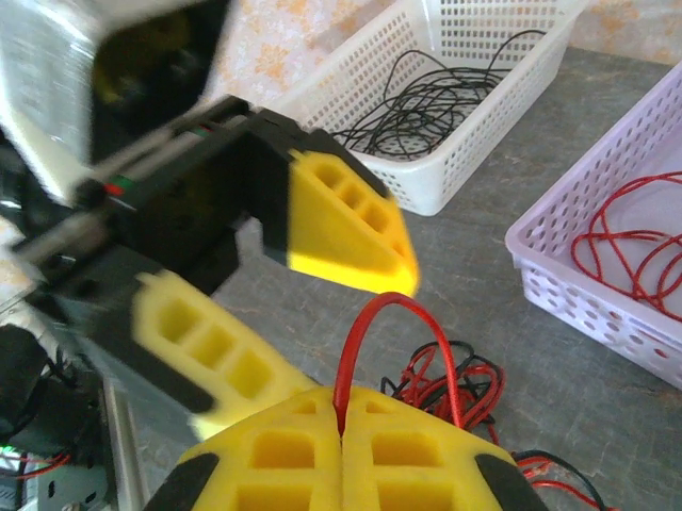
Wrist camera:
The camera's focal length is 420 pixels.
The image puts the spot at (200, 39) at a depth of 105 millimetres.
Comparing the spot at (352, 210) and the spot at (630, 62), the more distant object is the spot at (630, 62).
Comparing how far the spot at (399, 421) and the spot at (656, 270) are from the camera, the farther is the spot at (656, 270).
Looking through the camera, the spot at (662, 187) is about 367 millimetres away.
